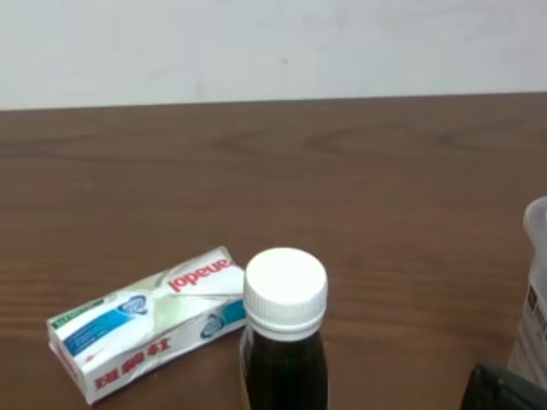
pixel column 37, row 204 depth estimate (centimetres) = 44.3
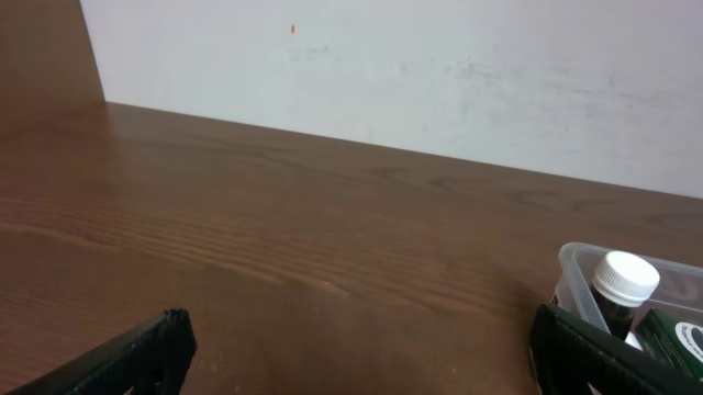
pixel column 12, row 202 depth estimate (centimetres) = 38.6
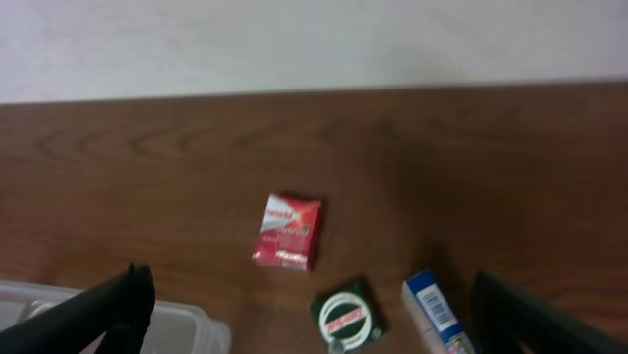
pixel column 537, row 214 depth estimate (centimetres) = 39.3
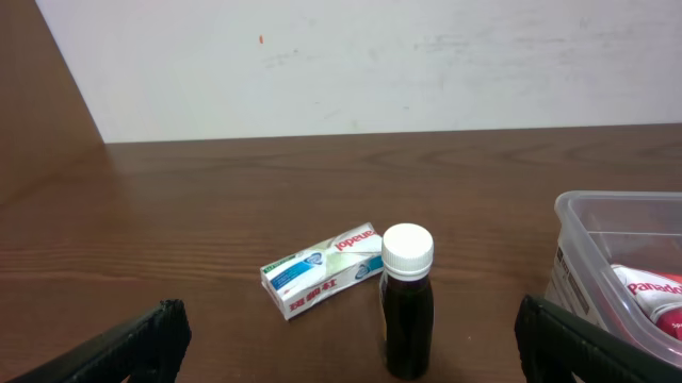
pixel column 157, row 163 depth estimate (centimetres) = 58.9
